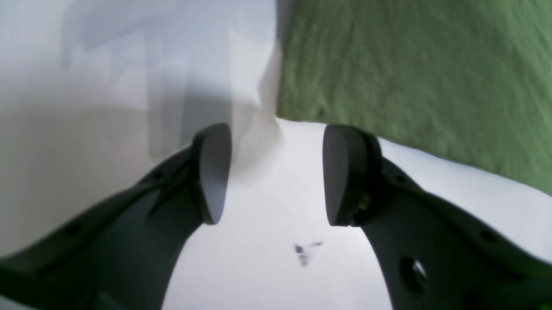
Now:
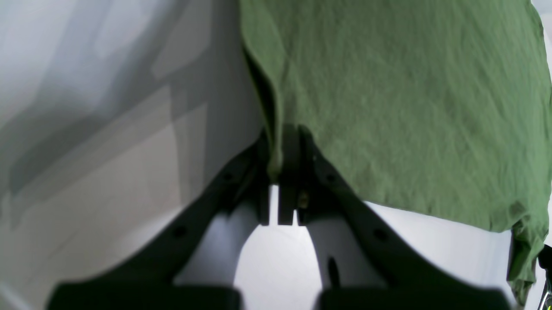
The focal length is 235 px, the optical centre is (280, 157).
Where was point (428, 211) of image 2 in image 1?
[497, 169]
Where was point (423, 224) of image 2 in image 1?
[487, 185]
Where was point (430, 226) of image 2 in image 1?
[495, 188]
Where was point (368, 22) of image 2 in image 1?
out of view
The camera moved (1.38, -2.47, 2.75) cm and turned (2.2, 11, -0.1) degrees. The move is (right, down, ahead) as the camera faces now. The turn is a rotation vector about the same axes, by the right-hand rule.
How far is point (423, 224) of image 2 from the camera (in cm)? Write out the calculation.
Same point in image 1: (487, 185)
Lens distortion: small
With the camera's turn undone = (487, 185) rotated by (-2.2, -11, 0.1) degrees = (418, 190)
Disparity in y = 190 - 224 = -34 px
Pixels from centre = 190 - 157 = 33 px
Depth = (focal length · move down - pixels from centre · move ahead) / disparity = (235 · (-2.47) - 33 · 2.75) / (-34) = (-580.45 - 90.75) / (-34) = -671.2 / (-34) = 19.7 cm
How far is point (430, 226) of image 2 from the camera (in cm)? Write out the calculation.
Same point in image 1: (495, 188)
Lens distortion: small
With the camera's turn undone = (495, 188) rotated by (-2.2, -11, 0.1) degrees = (425, 193)
Disparity in y = 193 - 226 = -33 px
Pixels from centre = 193 - 157 = 36 px
Depth = (focal length · move down - pixels from centre · move ahead) / disparity = (235 · (-2.47) - 36 · 2.75) / (-33) = (-580.45 - 99) / (-33) = -679.45 / (-33) = 20.6 cm
